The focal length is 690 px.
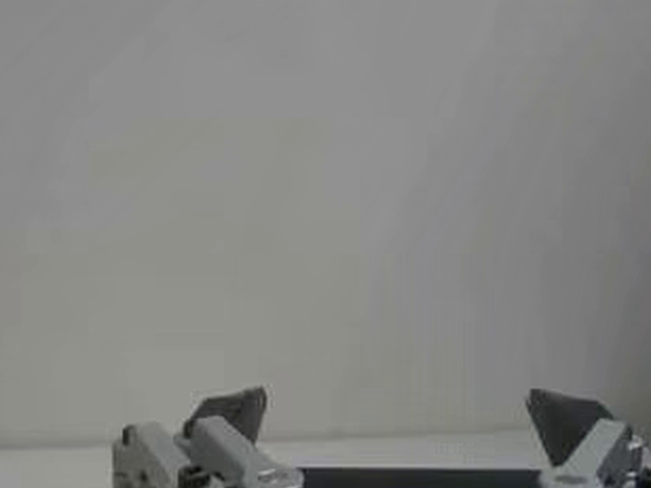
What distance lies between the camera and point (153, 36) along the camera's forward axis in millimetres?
666

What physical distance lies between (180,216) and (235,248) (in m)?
0.060

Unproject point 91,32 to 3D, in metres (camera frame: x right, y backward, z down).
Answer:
(-0.220, -0.665, -0.200)

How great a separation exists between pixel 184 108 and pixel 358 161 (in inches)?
6.82

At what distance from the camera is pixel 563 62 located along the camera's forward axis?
2.234 ft

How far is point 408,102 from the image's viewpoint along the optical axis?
677mm

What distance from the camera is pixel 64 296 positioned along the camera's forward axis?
67.5 centimetres

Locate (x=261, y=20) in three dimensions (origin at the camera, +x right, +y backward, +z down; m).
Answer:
(-0.061, -0.669, -0.216)

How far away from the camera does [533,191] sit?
68.6 cm

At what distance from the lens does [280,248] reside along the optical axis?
0.678 metres

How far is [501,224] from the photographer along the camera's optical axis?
686mm

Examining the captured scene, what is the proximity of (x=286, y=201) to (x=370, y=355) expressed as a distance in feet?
0.568

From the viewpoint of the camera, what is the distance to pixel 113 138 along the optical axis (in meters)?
0.668

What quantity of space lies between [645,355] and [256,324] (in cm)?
40.1

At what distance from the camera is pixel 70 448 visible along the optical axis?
0.665 meters

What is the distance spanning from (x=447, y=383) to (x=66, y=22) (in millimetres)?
506

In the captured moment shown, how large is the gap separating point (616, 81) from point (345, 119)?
27.9 cm

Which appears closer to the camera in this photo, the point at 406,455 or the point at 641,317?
the point at 406,455

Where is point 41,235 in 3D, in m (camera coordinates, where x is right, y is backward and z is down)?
(-0.268, -0.671, -0.008)
